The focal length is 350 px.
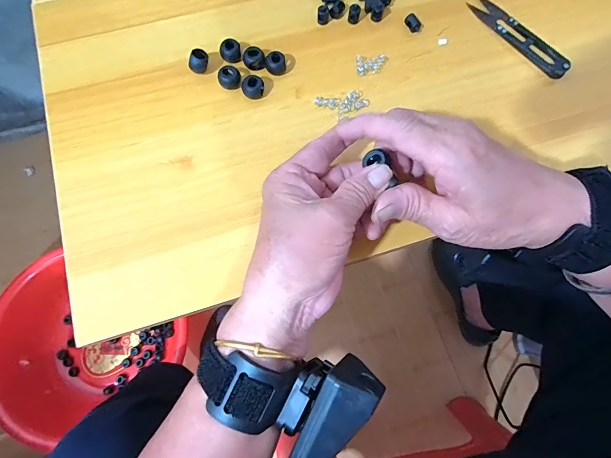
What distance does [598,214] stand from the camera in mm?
191

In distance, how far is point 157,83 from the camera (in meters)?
0.281

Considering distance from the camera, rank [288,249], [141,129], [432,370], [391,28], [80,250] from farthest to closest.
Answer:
[432,370], [391,28], [141,129], [80,250], [288,249]

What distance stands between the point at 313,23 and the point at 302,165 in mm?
163

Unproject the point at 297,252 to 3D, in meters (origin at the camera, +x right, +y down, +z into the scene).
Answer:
(-0.004, 0.012, 0.178)

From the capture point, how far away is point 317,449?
19.1cm

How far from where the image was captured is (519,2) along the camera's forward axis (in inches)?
12.00

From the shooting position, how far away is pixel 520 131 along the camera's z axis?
277mm

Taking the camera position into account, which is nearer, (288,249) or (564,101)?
(288,249)

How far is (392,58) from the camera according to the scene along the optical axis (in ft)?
0.966

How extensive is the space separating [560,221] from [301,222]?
138 mm

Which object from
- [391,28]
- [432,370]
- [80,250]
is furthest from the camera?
[432,370]

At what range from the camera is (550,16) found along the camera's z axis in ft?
0.982

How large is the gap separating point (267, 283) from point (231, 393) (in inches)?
2.25

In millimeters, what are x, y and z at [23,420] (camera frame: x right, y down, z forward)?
(-465, 316, 578)

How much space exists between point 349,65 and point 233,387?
253 millimetres

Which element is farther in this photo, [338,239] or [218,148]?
[218,148]

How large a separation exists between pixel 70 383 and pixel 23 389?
0.230 ft

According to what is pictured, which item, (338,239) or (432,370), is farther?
(432,370)

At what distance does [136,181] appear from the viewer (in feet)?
0.852

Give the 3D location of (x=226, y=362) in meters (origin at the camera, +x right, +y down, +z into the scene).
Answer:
(-0.041, 0.069, 0.182)

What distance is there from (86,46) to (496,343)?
0.783m

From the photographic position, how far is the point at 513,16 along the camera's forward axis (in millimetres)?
303
